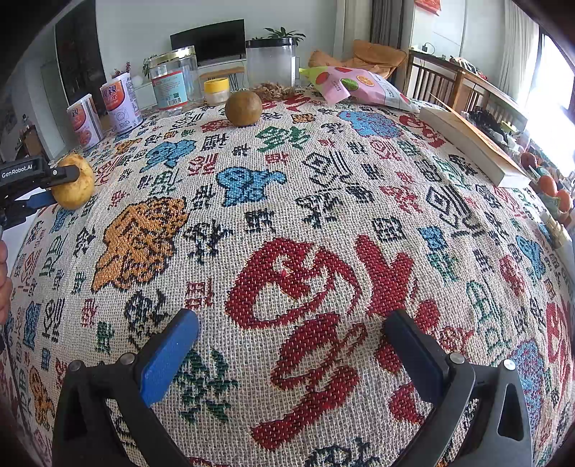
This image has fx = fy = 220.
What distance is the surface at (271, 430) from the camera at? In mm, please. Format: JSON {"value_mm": 76}
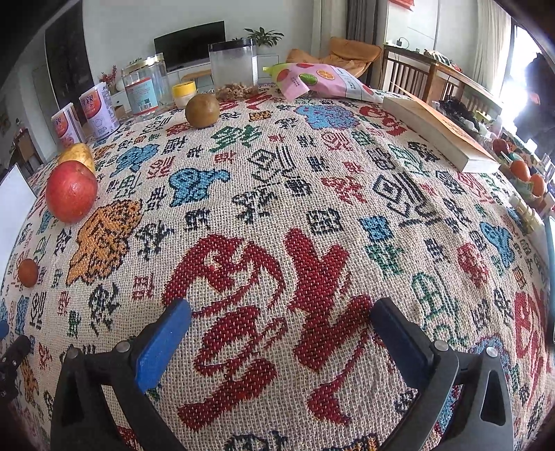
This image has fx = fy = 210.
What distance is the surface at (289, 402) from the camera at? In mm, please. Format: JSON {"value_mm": 81}
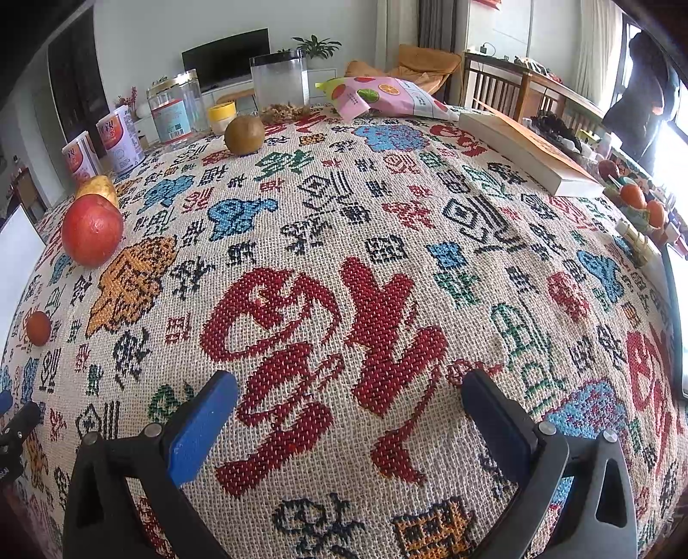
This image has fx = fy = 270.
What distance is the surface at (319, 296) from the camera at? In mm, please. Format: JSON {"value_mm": 139}
